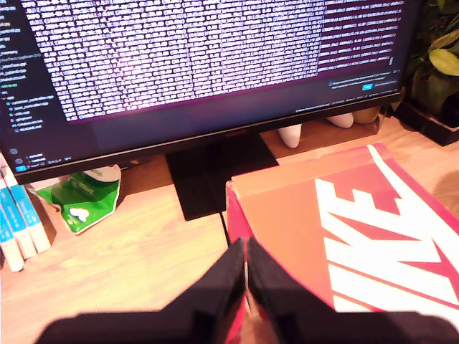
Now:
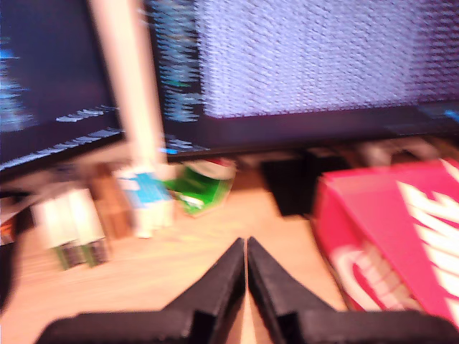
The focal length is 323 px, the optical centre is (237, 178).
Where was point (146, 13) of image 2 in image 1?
out of view
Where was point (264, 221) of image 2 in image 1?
[168, 227]
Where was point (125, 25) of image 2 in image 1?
out of view
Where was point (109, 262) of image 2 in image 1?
out of view
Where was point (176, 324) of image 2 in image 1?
on the gripper
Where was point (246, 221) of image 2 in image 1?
[147, 229]
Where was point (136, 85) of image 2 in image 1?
out of view
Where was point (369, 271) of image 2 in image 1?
hidden
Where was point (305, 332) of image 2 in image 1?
on the gripper
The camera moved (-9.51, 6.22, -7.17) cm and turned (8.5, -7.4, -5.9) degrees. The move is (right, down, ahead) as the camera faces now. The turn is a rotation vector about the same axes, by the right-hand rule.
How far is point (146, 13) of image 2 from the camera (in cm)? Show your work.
Match in image 1: out of view, so can't triangulate
Depth by eye ≈ 38.5 cm
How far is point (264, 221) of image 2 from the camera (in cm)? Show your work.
Match in image 1: (168, 227)
Lens distortion: small
Without the rotation = (168, 227) rotated by (-8.5, 7.4, 5.9) degrees = (202, 271)
Parallax in x = 202 - 264 = -62 px
Pixels from centre = 202 - 237 = -35 px
Depth = (focal length × move right - pixels from centre × move ahead) / parallax = (323 × (-9.51) - (-35) × (-7.17)) / (-62) = (-3071.73 - 250.95) / (-62) = -3322.68 / (-62) = 53.6 cm
